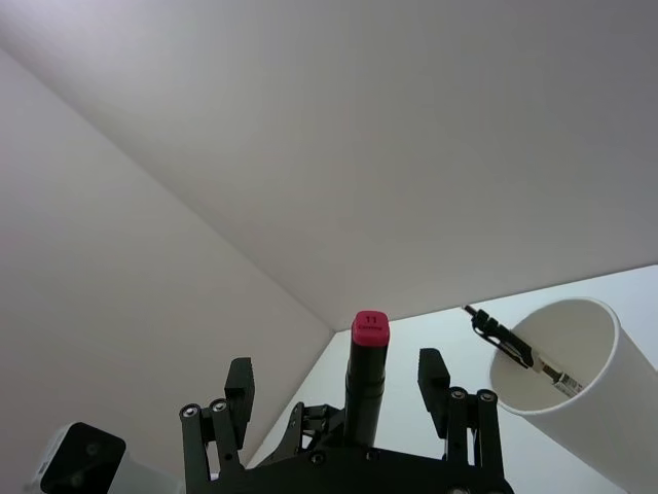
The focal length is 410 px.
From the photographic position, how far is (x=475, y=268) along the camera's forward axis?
1.744 feet

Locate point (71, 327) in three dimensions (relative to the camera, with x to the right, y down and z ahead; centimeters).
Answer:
(-48.0, 15.1, 75.6)

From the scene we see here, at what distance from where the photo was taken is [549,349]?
0.289m

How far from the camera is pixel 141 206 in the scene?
875 millimetres

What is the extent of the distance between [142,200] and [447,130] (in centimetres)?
70.8

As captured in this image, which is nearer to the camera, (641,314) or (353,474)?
(353,474)

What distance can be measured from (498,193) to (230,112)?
1.232 feet

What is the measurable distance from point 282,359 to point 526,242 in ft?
2.030

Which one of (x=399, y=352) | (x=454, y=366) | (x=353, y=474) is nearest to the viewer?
(x=353, y=474)

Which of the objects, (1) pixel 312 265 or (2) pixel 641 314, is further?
(1) pixel 312 265

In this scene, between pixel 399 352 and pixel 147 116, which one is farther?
pixel 147 116

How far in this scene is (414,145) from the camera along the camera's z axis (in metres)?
0.438

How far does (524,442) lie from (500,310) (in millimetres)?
196

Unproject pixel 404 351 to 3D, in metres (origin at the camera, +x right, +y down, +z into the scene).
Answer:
(0.126, 0.167, 0.652)

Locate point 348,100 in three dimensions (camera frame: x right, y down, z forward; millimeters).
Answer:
(24, -161, 442)

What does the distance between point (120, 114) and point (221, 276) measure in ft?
1.255

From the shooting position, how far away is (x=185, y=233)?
0.899 meters

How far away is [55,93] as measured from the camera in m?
0.865

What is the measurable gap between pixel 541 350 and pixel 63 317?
2.629 feet

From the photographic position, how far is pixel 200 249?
90.3 centimetres

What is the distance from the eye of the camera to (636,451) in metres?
0.223

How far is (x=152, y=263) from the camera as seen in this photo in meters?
0.850

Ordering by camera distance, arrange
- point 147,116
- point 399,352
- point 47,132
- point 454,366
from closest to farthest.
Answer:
point 454,366, point 399,352, point 147,116, point 47,132
